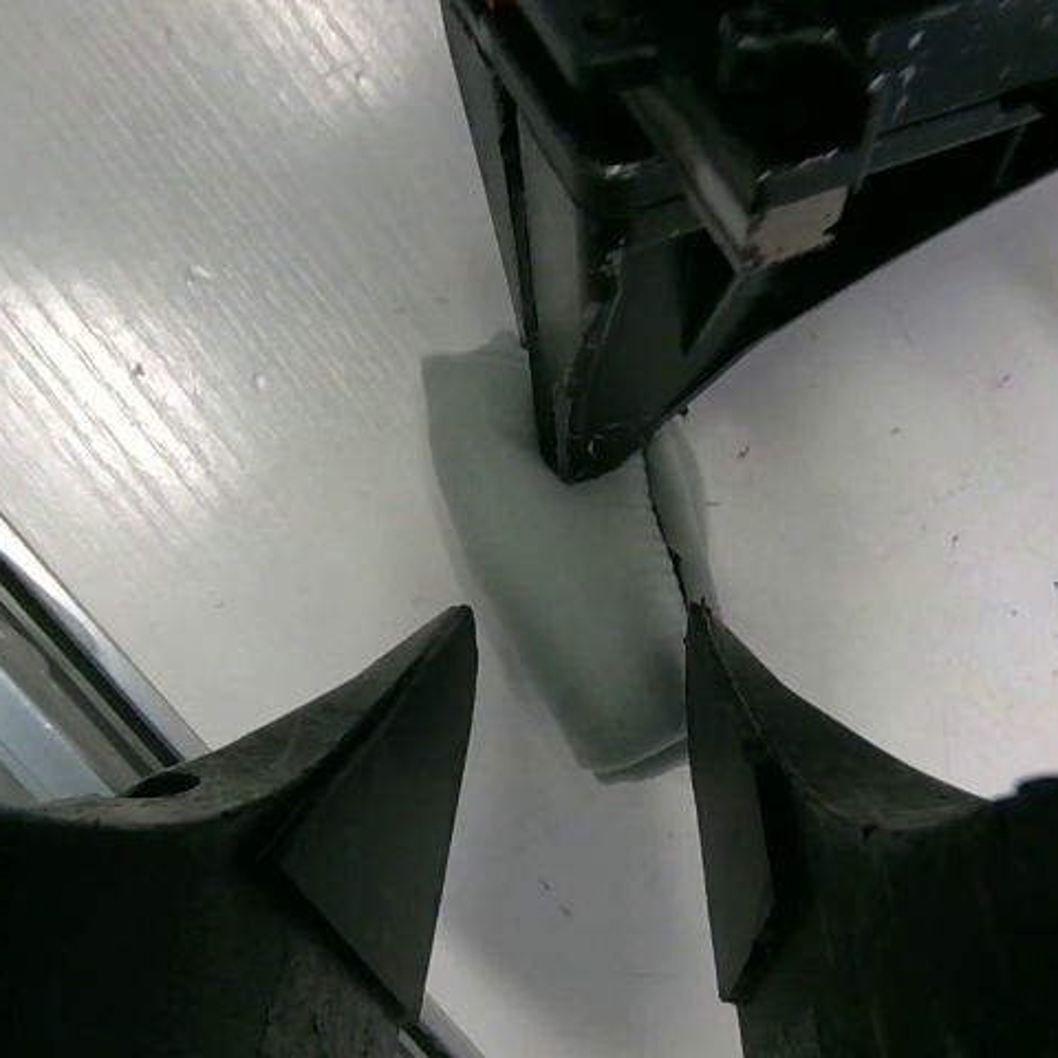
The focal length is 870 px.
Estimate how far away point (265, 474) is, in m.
0.167
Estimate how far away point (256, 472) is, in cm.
16.7
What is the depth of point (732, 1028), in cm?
9.2
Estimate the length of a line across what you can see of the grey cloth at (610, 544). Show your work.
True size ~ 5.0 cm
Edges: (478, 583), (705, 518)
Apparent size = sqrt((705 - 478)**2 + (583 - 518)**2) = 236 px
